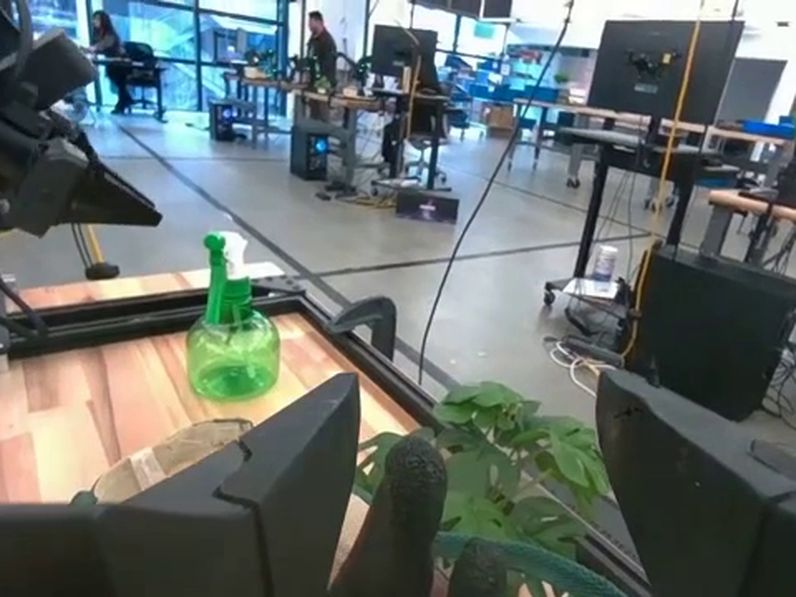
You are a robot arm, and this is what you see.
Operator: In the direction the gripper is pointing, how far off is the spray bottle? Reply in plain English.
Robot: The fingertips would draw level with the spray bottle after a forward move of 35.9 cm.
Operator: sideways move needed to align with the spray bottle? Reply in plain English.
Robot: The left-right offset of the spray bottle with respect to the end effector is 19.8 cm left.
